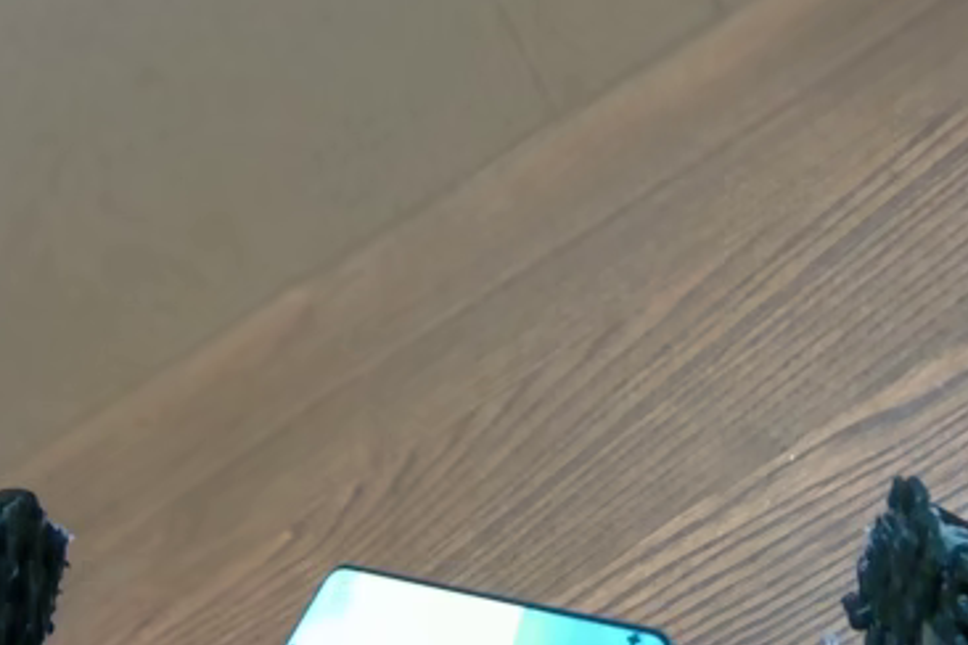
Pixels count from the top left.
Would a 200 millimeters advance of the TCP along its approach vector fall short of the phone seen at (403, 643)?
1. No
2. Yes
1.
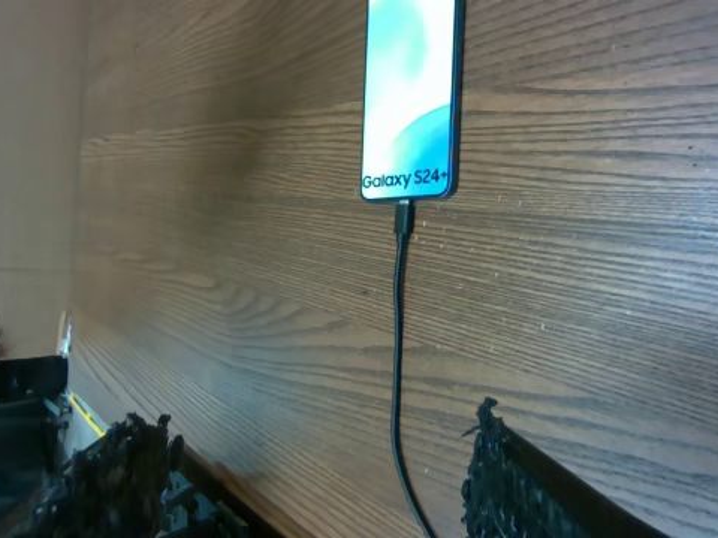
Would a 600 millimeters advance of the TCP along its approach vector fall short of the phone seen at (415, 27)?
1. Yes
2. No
2.
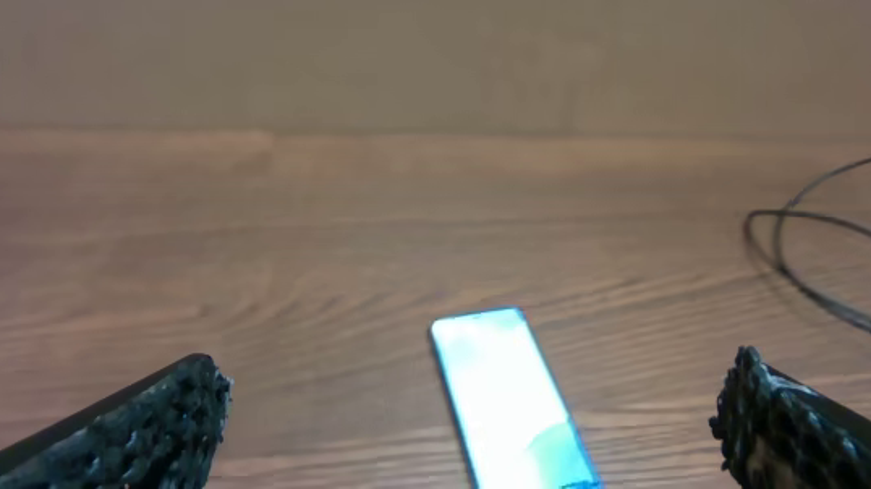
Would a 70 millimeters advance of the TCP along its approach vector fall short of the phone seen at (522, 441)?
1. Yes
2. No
1.
